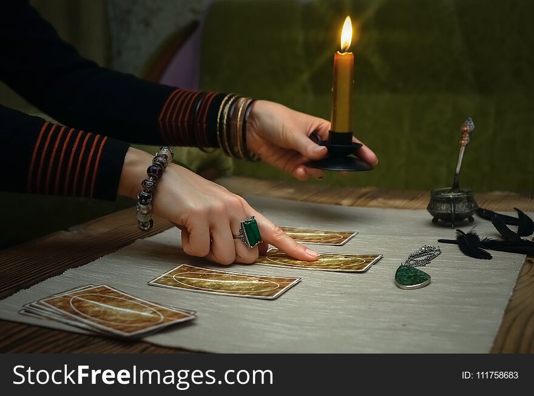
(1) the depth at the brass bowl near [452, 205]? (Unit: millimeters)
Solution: 879mm
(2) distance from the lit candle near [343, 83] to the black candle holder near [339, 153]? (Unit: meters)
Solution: 0.067m
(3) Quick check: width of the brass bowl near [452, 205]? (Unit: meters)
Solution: 0.048m
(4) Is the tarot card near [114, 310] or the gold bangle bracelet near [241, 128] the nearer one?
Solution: the tarot card
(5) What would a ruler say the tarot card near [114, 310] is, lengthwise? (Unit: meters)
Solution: 0.112m
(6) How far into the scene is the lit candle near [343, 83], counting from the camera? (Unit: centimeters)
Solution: 87.5cm
